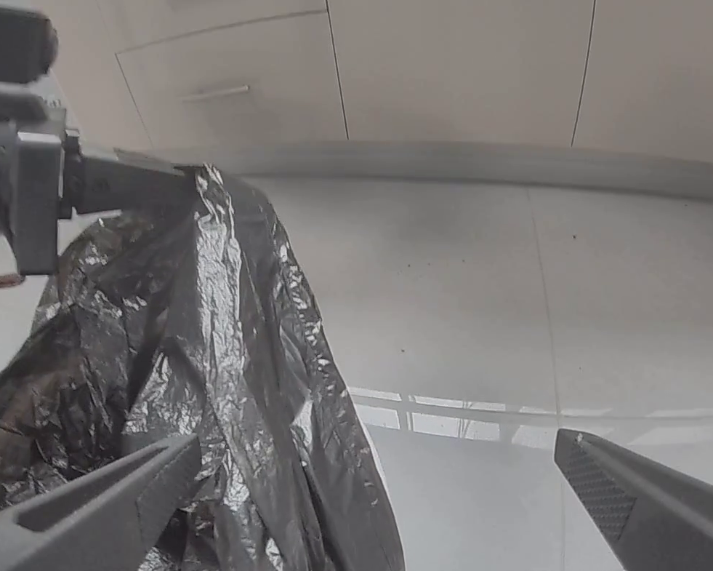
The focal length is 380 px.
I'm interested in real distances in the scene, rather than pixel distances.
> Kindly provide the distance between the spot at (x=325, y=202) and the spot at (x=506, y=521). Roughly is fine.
59 centimetres
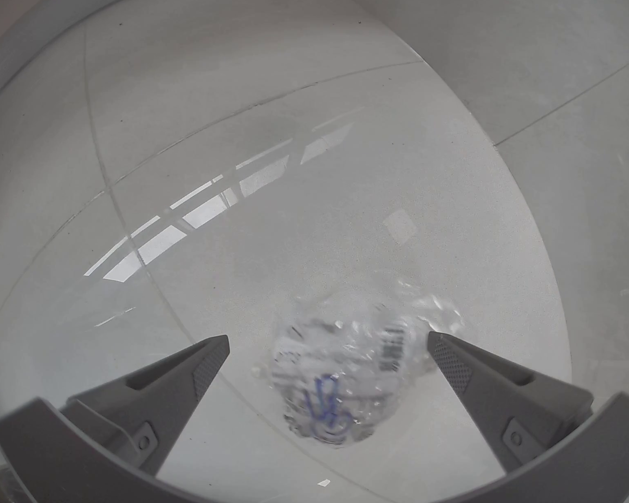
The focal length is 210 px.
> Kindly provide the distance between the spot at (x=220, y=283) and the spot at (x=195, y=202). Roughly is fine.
6 centimetres
